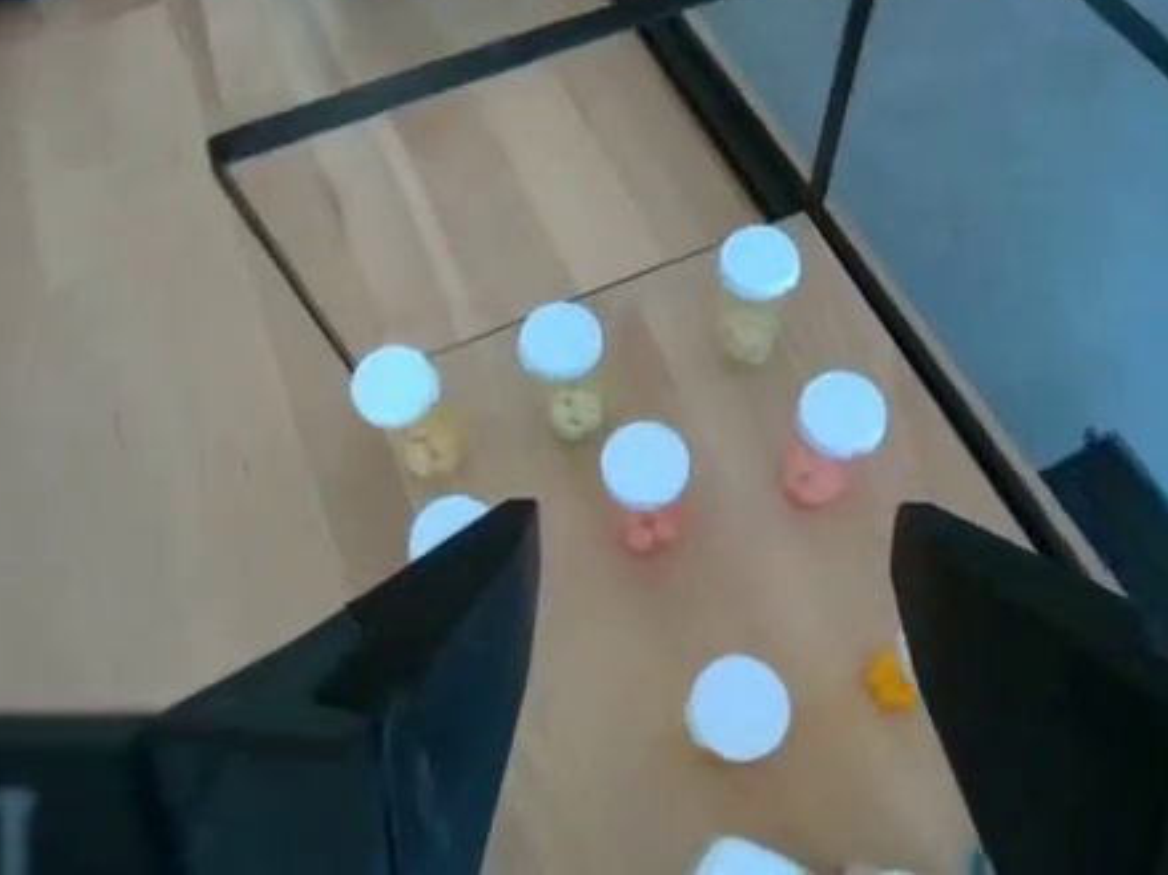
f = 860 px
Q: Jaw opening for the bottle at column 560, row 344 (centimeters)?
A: ~2.1 cm
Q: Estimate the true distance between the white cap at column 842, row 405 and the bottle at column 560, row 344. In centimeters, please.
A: ~9.0 cm
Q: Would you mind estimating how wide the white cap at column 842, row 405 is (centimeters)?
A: ~2.6 cm
